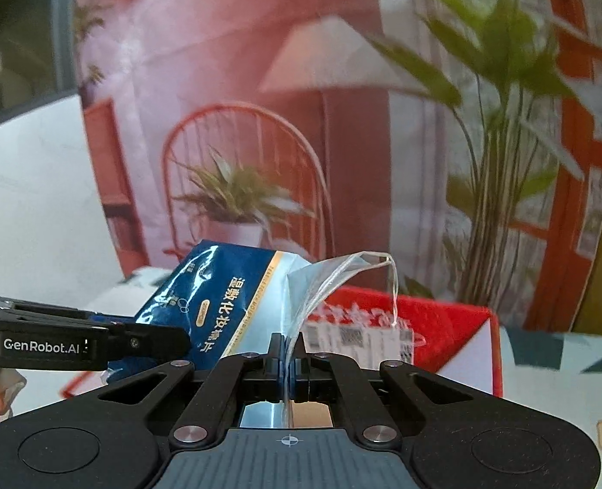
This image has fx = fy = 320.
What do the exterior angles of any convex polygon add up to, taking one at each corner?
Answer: They always add up to 360 degrees.
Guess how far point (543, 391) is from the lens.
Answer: 11.1in
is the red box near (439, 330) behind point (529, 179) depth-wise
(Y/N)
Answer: N
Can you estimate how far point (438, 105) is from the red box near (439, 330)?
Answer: 13.4in
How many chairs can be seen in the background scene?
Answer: one
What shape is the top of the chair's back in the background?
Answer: a rounded arch
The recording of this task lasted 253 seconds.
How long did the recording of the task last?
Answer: The recording lasted 253 seconds.
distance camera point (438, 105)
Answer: 16.9in
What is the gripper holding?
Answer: a blue plastic packet
